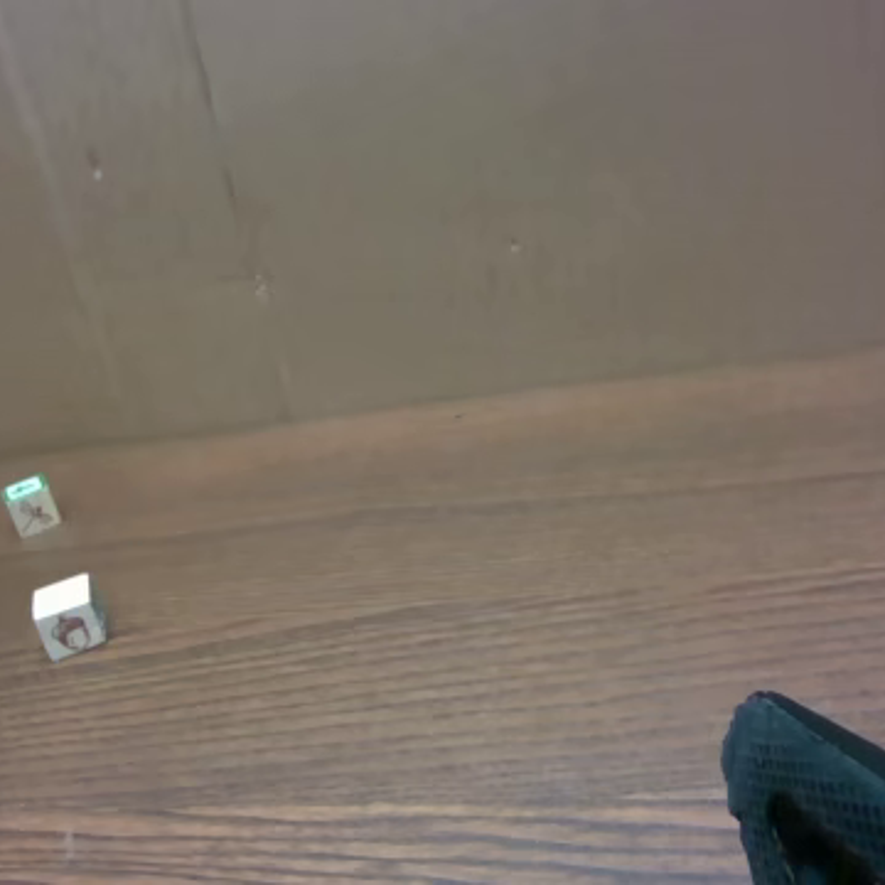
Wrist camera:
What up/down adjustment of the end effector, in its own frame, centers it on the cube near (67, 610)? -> down 18.3 cm
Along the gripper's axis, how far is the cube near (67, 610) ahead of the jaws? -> 26.9 cm
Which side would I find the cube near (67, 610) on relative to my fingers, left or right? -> left
